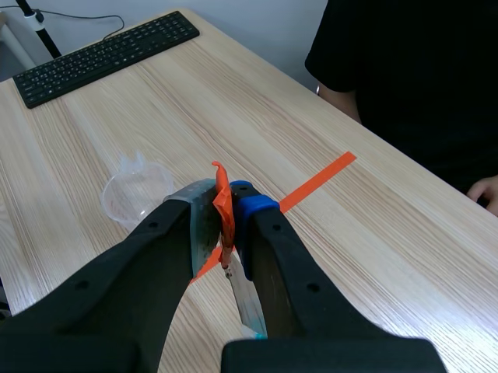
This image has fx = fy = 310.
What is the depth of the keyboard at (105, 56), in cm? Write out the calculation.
Real size ≈ 42.1 cm
Opposite edges: (19, 93), (189, 21)
Size in pixels = sqrt((189 - 19)^2 + (93 - 21)^2) = 185 px
Depth = focal length * real size / size in pixels = 310 * 42.1 / 185 = 70.5 cm
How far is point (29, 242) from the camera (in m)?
0.459
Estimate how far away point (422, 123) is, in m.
0.563
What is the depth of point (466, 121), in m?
0.529
